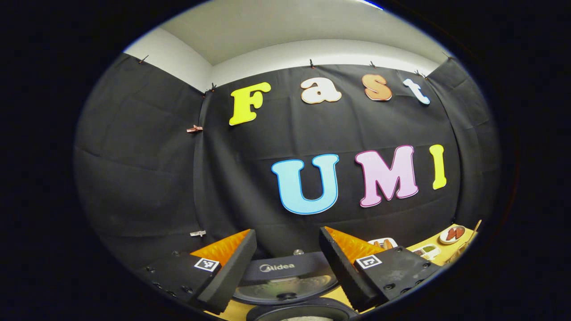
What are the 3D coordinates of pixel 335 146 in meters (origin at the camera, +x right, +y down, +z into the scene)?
(0.254, -0.101, 0.691)

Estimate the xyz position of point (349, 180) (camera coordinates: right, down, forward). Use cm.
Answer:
(30.3, 9.2, 62.7)

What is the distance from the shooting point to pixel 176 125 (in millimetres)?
684

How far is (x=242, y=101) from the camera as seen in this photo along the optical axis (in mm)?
889

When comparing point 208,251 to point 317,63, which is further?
point 317,63

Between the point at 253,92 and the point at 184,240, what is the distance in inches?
46.56

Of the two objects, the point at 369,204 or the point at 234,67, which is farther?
the point at 234,67

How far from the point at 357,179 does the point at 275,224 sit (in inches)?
18.68

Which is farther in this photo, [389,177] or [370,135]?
[370,135]

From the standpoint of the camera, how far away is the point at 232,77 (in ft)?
3.306

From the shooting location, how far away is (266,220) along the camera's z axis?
678 millimetres

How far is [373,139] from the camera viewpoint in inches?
24.78

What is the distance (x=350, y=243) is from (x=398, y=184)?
67.9 cm

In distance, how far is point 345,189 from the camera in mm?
622

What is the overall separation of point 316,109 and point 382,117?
39.4 cm

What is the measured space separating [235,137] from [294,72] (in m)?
0.686

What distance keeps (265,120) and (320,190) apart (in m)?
0.555

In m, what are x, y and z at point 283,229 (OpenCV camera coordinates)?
(-0.014, 0.373, 0.646)

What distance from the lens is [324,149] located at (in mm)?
705

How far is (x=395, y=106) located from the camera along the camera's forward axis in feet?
1.948

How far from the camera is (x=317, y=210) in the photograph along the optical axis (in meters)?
0.630

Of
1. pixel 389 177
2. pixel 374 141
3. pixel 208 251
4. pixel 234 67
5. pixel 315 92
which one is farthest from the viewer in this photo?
pixel 234 67

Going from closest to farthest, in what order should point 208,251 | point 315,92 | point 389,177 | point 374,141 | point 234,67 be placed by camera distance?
point 208,251
point 389,177
point 374,141
point 315,92
point 234,67
